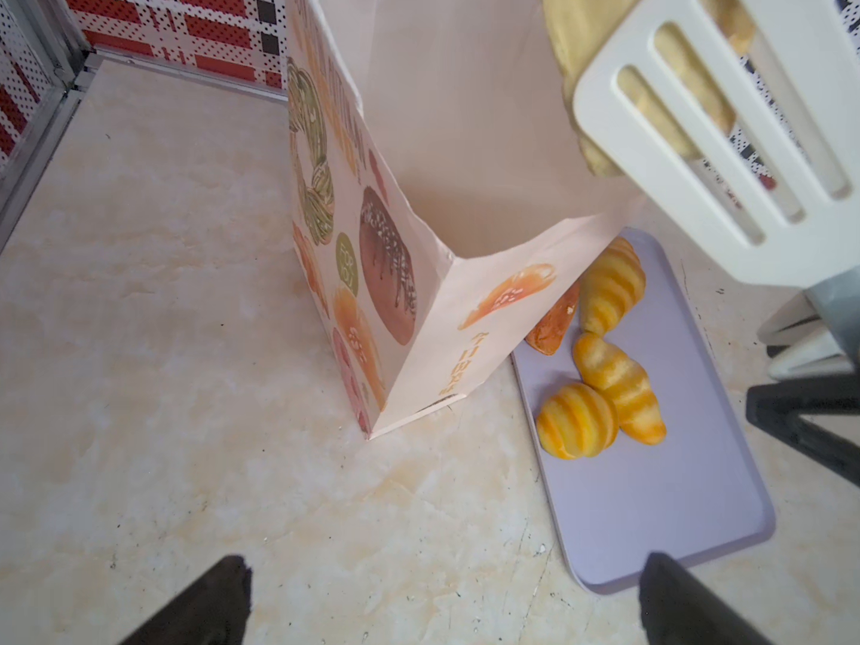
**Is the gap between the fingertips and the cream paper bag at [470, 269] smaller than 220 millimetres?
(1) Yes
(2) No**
(1)

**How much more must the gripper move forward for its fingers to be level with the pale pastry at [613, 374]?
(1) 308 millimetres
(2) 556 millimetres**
(1)

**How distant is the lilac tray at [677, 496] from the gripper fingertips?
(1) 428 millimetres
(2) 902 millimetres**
(1)

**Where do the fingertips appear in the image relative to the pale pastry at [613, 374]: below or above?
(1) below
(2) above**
(1)

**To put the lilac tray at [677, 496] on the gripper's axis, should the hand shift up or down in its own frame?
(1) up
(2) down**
(2)

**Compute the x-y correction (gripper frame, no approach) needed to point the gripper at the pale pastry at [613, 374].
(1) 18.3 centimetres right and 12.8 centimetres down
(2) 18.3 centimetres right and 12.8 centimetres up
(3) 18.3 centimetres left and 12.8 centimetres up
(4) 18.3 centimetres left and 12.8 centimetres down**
(1)

